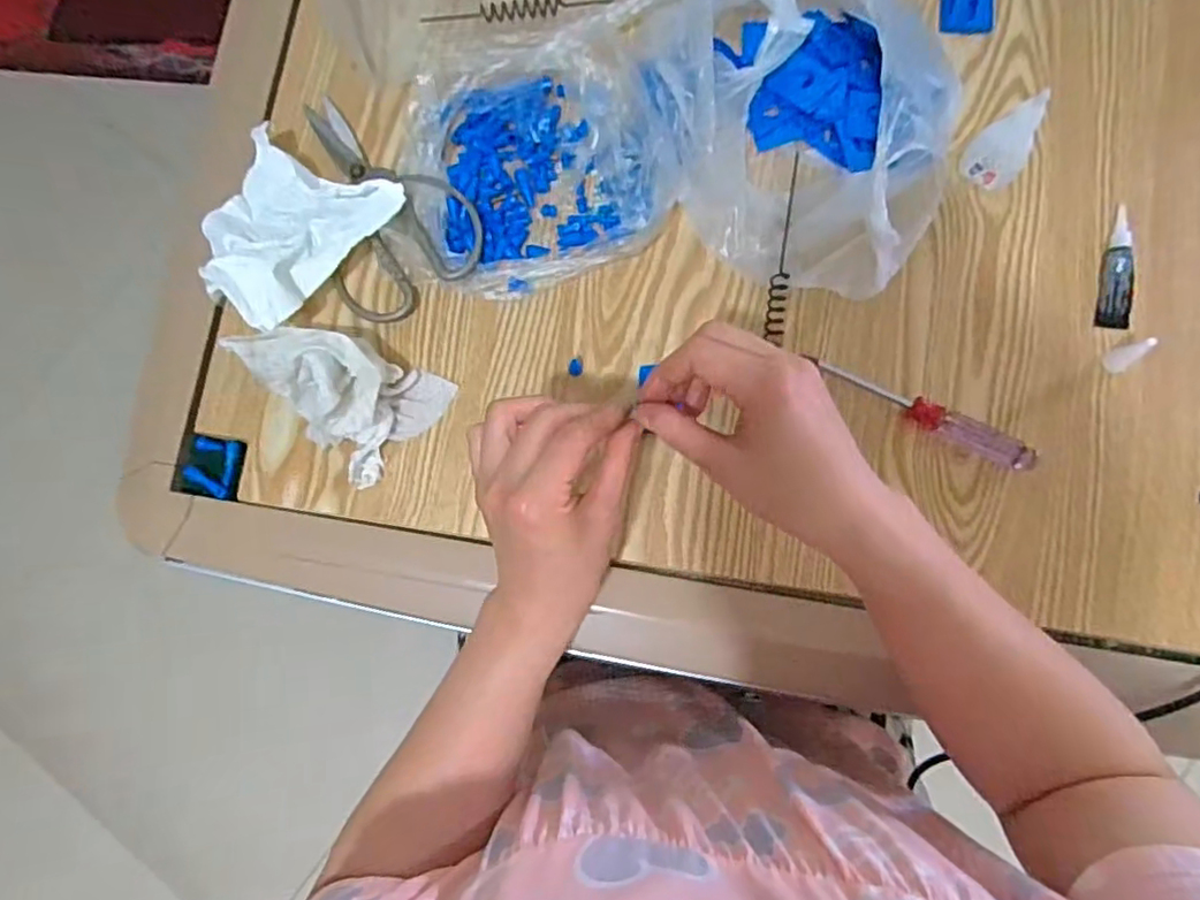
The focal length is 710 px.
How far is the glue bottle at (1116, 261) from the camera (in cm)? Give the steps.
Endpoints: (1124, 207), (1110, 330)
Physical span: about 7.9 cm
Span in pixels = sqrt((1124 - 1110)^2 + (330 - 207)^2) = 124 px
Distance = focal length * physical span / span in pixels = 710 * 7.9 / 124 = 45.2 cm
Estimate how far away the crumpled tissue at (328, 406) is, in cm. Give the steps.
Endpoints: (227, 338), (375, 486)
Physical span: about 13.5 cm
Span in pixels = sqrt((375 - 227)^2 + (486 - 338)^2) = 209 px
Distance = focal length * physical span / span in pixels = 710 * 13.5 / 209 = 45.9 cm
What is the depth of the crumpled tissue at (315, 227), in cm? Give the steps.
Endpoints: (207, 292), (402, 189)
Physical span: about 14.9 cm
Span in pixels = sqrt((402 - 207)^2 + (292 - 189)^2) = 221 px
Distance = focal length * physical span / span in pixels = 710 * 14.9 / 221 = 47.9 cm
